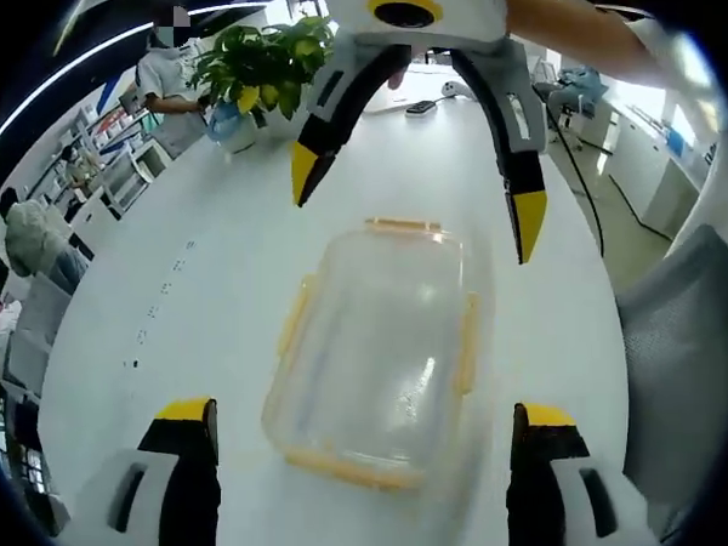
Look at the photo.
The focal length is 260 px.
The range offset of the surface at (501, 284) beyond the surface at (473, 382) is 0.050 m.
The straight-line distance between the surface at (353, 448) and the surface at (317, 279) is 0.169 m.
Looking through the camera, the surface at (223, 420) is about 0.185 m away.
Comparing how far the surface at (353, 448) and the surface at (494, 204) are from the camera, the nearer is the surface at (353, 448).
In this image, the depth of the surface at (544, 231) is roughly 0.264 m.
